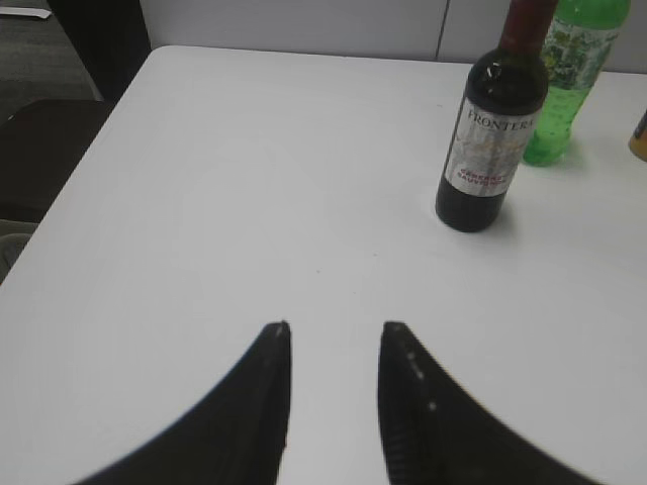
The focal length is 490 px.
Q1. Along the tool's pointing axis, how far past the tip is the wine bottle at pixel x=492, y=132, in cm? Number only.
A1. 27

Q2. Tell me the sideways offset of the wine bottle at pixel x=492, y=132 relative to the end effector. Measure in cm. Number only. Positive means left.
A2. -12

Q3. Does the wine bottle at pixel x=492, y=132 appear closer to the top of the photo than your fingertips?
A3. yes

